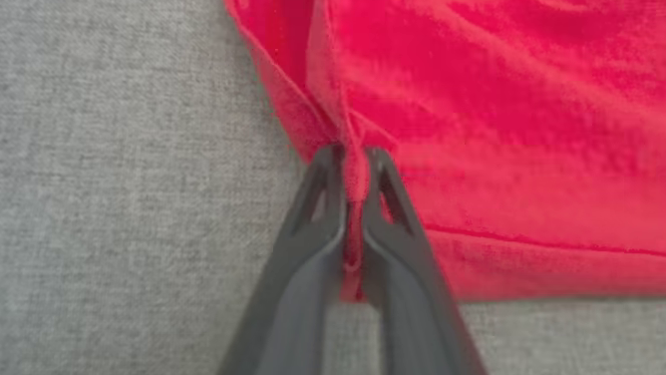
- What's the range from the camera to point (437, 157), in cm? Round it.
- 13 centimetres.
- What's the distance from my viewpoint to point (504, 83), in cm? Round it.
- 13 centimetres.
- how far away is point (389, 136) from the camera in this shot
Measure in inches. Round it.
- 5 inches.
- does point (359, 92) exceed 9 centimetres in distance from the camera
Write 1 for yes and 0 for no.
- 1
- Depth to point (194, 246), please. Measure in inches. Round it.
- 4 inches.
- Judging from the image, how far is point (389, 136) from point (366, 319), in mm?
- 46 millimetres.
